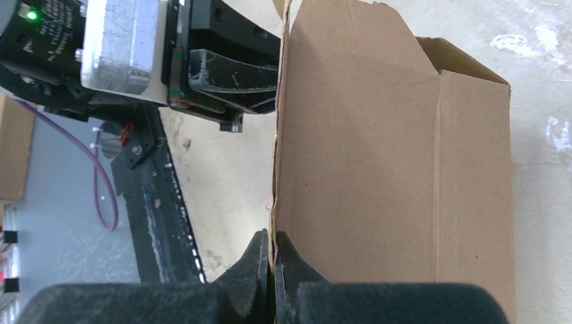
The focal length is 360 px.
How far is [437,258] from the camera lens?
16.6 cm

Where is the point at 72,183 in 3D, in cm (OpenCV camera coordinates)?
(-39.8, 4.0, 64.5)

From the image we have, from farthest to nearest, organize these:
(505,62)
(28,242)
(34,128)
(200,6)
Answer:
(34,128) > (28,242) > (505,62) > (200,6)

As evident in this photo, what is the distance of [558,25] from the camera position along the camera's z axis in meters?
0.254

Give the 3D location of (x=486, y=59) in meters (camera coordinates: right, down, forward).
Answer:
(0.155, -0.080, 0.278)

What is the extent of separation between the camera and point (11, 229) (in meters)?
0.782

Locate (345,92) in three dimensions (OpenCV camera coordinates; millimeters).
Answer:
(28, -33, 170)

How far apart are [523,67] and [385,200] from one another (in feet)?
0.597

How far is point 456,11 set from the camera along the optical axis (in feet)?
0.978

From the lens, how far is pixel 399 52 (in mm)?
182

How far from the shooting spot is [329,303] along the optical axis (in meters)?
0.034

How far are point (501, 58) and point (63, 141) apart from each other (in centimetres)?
75.5

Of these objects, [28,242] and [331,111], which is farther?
[28,242]

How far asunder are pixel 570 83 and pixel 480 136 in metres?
0.115

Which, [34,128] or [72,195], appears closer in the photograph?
[72,195]

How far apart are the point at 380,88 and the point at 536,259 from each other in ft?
0.556

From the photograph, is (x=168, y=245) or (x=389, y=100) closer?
(x=389, y=100)

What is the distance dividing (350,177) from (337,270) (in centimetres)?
4.1

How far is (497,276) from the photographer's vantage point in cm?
17.7

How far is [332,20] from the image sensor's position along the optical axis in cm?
17.7

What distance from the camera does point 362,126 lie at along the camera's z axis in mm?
169

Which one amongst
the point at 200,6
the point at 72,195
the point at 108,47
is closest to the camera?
the point at 108,47

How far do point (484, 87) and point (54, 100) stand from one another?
0.302 m
